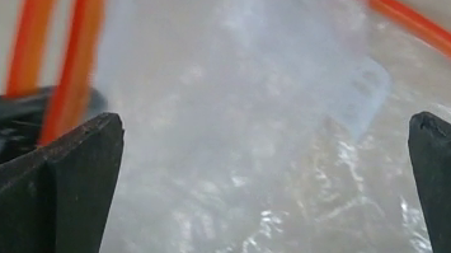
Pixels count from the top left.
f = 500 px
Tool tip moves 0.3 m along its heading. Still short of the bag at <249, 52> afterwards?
Nope

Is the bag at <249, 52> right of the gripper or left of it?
Left

